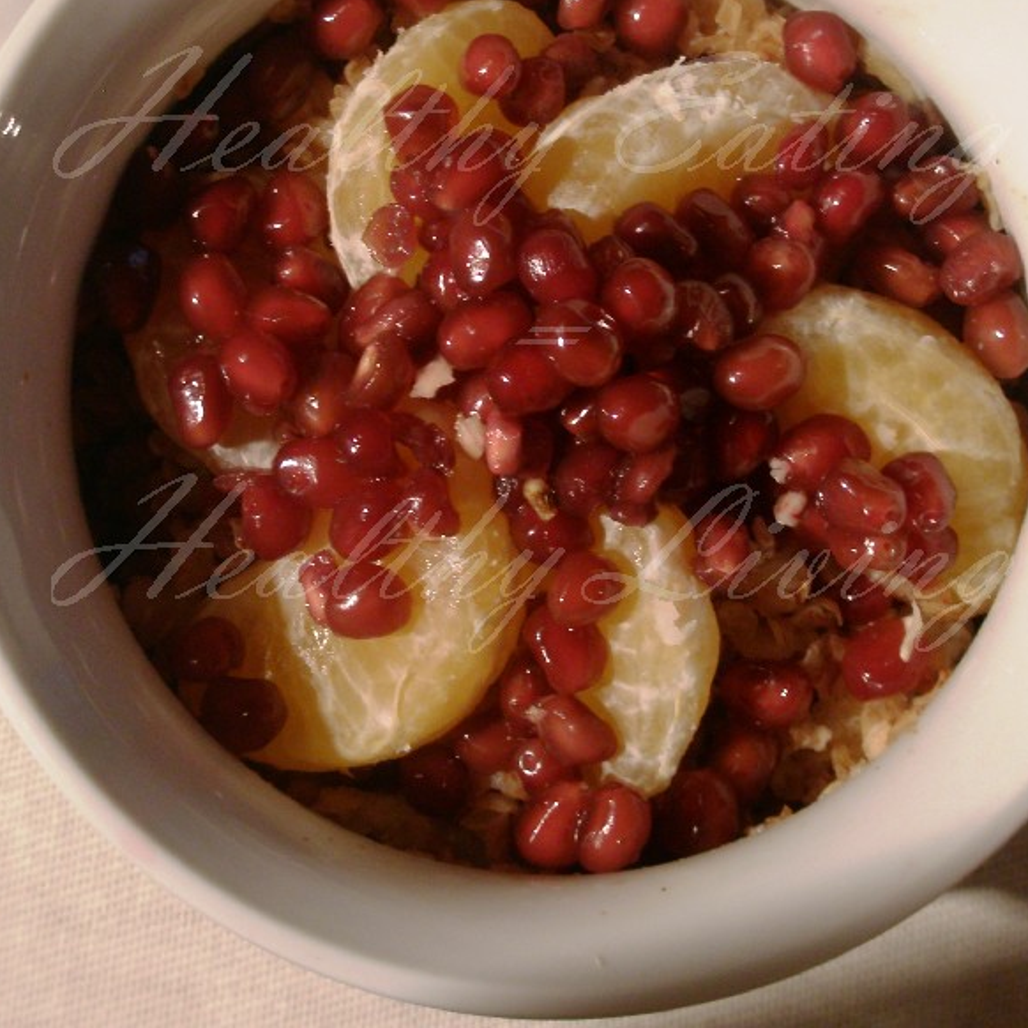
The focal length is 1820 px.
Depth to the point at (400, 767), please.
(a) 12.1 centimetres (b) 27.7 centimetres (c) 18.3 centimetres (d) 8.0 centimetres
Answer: (c)
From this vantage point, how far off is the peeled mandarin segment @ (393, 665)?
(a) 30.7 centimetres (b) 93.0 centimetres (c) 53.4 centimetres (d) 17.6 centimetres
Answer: (d)
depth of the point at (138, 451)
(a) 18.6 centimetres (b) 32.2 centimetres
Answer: (a)
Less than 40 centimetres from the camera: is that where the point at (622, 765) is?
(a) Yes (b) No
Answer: (a)
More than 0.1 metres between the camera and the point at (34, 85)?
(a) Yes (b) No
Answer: (a)
